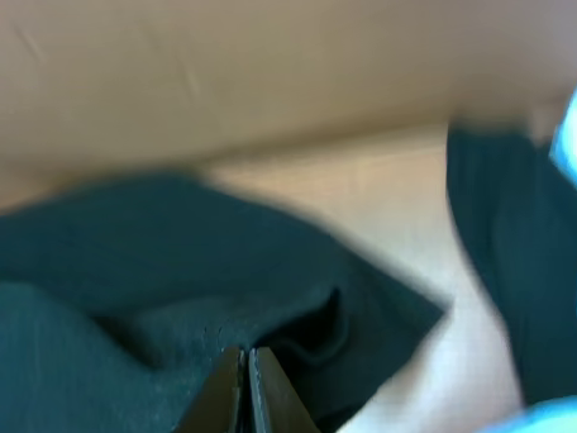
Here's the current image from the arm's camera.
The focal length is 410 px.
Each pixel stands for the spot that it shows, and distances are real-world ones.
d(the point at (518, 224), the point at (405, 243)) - 0.105m
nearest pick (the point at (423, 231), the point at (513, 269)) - the point at (513, 269)
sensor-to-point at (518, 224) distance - 0.387m
